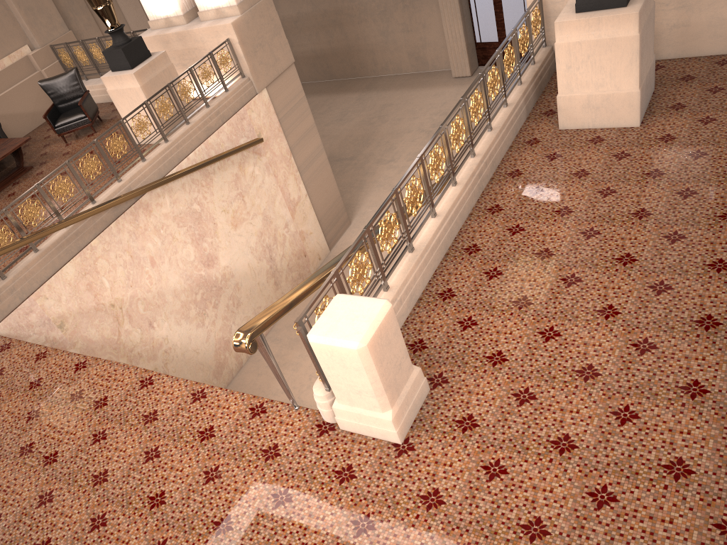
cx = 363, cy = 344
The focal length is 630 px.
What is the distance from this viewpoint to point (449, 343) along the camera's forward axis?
424 cm

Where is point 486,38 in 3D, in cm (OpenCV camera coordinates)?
(279, -693, 1417)

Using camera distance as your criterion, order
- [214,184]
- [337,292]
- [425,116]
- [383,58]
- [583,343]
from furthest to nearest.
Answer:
[383,58]
[425,116]
[337,292]
[214,184]
[583,343]

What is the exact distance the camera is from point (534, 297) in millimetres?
4325

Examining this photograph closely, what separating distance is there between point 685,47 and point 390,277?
4.09 m

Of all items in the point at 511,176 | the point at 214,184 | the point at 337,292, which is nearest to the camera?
the point at 511,176

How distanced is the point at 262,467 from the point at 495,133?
3625 mm

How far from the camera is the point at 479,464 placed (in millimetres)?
3496

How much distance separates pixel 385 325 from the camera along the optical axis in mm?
3420

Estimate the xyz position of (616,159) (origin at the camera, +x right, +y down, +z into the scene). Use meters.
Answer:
(2.12, -1.55, 5.23)

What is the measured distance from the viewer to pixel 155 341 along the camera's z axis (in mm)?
7930

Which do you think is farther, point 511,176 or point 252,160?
point 252,160

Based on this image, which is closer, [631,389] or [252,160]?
[631,389]

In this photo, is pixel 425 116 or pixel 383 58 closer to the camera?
pixel 425 116

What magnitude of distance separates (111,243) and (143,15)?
7.77 metres

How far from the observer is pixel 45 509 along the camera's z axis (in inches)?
165

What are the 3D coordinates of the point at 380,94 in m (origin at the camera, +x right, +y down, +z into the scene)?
(0.43, -6.14, 15.34)

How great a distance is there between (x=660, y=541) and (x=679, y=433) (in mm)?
640

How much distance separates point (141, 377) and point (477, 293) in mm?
2687

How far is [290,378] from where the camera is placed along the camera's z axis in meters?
8.93

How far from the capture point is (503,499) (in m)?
3.30

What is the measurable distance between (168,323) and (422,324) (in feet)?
15.3

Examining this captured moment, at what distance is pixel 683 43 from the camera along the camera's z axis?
6053 mm
